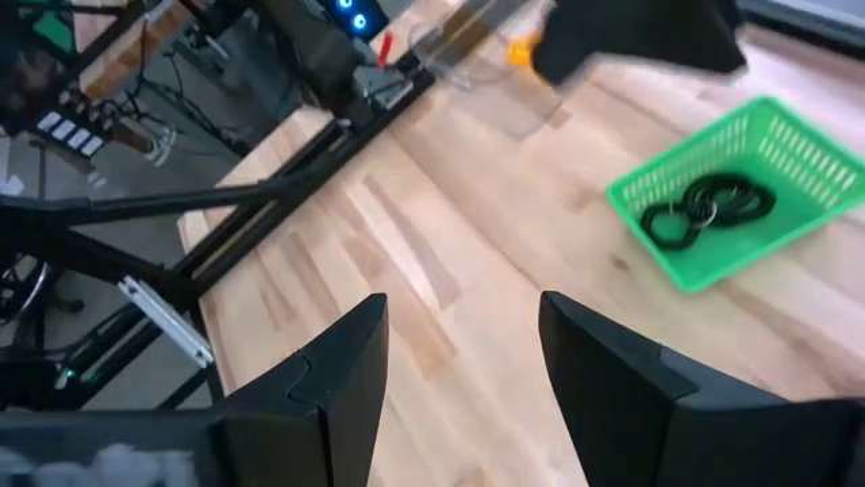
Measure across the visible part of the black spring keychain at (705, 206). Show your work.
True size ≈ 4.7 cm
Endpoints: (695, 180), (714, 227)
Size in pixels = sqrt((714 - 695)^2 + (227 - 180)^2) = 51 px
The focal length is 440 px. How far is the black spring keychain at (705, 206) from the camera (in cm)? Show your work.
Distance = focal length * true size / size in pixels = 440 * 4.7 / 51 = 40.5 cm
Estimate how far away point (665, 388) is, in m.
0.061
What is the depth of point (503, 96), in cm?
55.9
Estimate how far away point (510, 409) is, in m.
0.397
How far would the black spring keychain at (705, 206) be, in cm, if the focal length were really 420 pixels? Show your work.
Distance = focal length * true size / size in pixels = 420 * 4.7 / 51 = 38.7 cm
